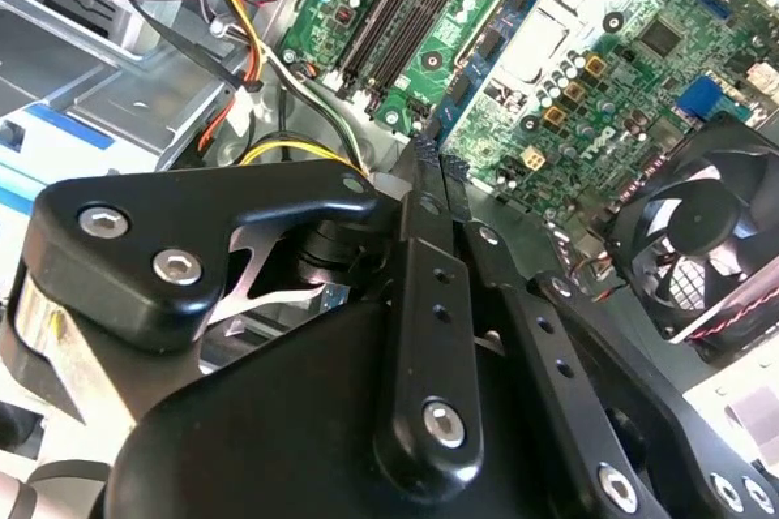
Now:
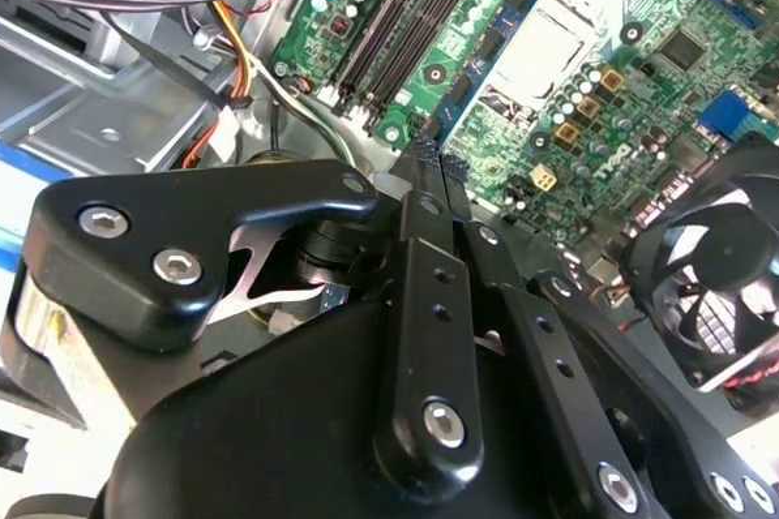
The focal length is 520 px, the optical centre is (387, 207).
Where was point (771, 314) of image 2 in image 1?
[737, 275]
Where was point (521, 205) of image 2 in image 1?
[512, 184]
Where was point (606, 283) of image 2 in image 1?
[591, 257]
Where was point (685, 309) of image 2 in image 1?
[662, 275]
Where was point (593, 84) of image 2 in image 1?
[578, 69]
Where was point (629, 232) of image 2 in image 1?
[613, 209]
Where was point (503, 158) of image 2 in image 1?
[495, 140]
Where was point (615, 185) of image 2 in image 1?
[600, 166]
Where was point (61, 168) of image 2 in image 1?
[103, 134]
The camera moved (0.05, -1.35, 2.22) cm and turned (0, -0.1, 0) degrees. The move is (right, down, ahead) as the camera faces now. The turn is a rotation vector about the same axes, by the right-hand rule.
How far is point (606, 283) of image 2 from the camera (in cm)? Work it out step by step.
In image 1: (591, 257)
Lens distortion: small
With the camera's turn undone = (591, 257) rotated by (0, 0.1, 0) degrees = (592, 257)
Parallax in y = 257 − 283 = -26 px
Pixels from centre = 257 − 207 = 50 px
Depth = (focal length × move down − pixels from centre × move ahead) ÷ parallax = (520 × (-1.35) − 50 × 2.22) ÷ (-26) = (-702 − 111) ÷ (-26) = -813 ÷ (-26) = 31.3 cm
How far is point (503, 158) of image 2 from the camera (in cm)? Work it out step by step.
In image 1: (495, 140)
Lens distortion: small
With the camera's turn undone = (495, 140) rotated by (0, 0.1, 0) degrees = (496, 140)
Parallax in y = 140 − 158 = -18 px
Pixels from centre = 140 − 207 = -67 px
Depth = (focal length × move down − pixels from centre × move ahead) ÷ parallax = (520 × (-1.35) − (-67) × 2.22) ÷ (-18) = (-702 − (-148.74)) ÷ (-18) = -553.26 ÷ (-18) = 30.7 cm
